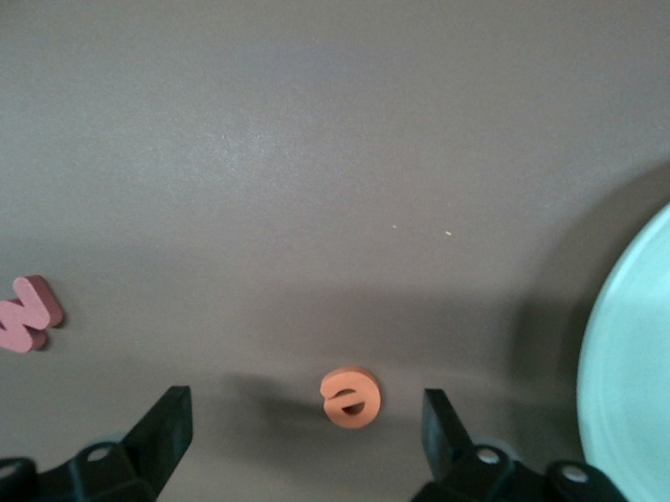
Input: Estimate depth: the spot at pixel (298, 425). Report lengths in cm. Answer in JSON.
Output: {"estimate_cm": 18.4}
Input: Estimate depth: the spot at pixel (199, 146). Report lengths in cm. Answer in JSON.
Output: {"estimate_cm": 18.0}
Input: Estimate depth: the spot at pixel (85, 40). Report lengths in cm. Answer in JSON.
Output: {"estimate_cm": 18.1}
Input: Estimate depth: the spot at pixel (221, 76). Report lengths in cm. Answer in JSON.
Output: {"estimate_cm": 17.9}
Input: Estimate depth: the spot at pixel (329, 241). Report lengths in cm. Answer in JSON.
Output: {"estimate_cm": 17.9}
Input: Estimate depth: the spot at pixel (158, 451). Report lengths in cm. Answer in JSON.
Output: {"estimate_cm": 12.2}
